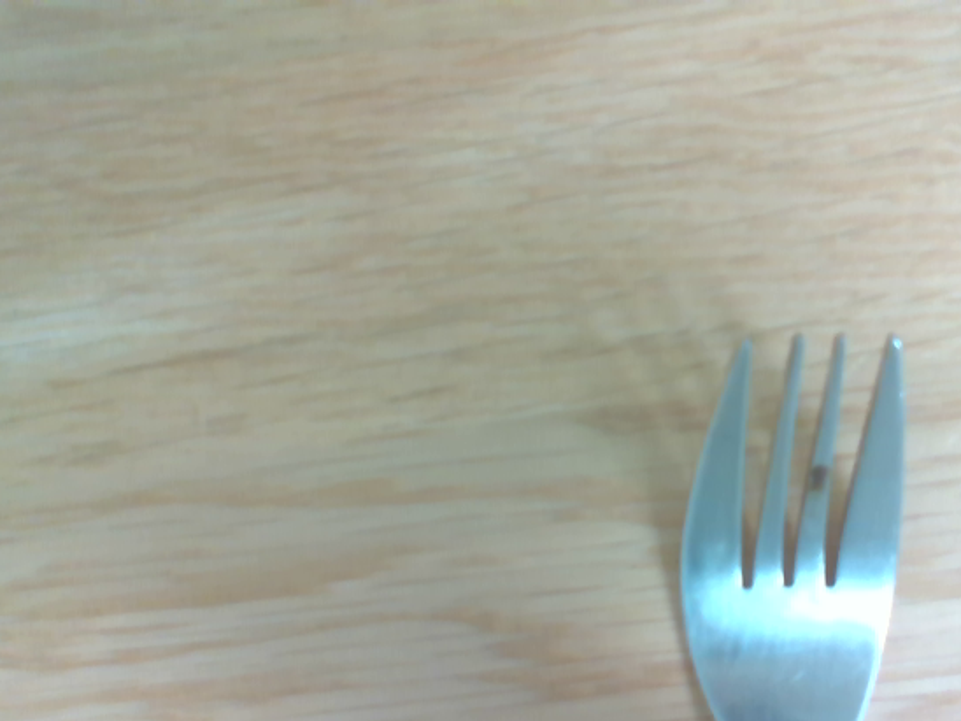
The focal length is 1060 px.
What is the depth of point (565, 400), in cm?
14.8
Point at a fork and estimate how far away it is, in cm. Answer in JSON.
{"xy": [784, 653], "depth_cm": 14.4}
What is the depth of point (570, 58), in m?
0.147
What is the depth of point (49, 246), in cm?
14.7
